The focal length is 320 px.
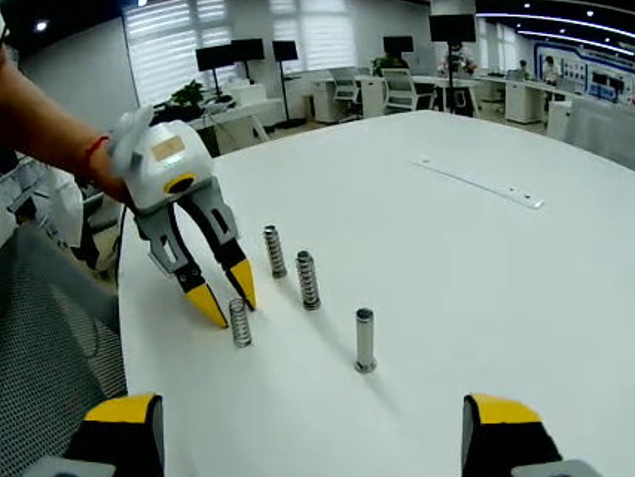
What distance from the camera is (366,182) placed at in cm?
55.2

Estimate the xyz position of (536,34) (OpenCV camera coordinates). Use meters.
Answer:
(5.526, -5.258, 5.192)

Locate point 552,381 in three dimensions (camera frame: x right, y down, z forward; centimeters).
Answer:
(18.9, 11.1, 17.8)

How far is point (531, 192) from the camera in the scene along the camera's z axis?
1.517 ft

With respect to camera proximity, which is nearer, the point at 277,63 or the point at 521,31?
the point at 277,63

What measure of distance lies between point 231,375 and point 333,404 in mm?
89

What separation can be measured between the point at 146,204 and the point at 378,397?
0.236 m

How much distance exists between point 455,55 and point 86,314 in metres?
4.696

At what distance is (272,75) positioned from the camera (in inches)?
177.79

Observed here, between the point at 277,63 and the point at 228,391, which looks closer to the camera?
the point at 228,391

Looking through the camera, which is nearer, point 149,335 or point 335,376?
point 335,376

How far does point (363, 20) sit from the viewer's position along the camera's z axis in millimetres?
4766

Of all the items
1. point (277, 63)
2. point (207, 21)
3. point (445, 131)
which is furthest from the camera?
point (277, 63)

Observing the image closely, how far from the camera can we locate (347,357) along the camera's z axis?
9.47 inches

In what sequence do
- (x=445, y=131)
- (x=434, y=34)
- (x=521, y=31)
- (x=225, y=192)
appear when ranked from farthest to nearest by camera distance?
(x=521, y=31), (x=434, y=34), (x=445, y=131), (x=225, y=192)

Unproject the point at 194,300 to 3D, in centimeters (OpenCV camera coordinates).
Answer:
(-11.3, 5.6, 26.6)

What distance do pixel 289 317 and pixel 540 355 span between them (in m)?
0.234

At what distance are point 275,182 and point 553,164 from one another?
25.94 inches

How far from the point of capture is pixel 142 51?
3389mm

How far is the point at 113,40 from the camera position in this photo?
3094 mm

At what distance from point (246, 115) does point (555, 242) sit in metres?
2.259

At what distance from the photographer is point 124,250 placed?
45.0cm

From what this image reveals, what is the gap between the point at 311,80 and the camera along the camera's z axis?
4835 millimetres
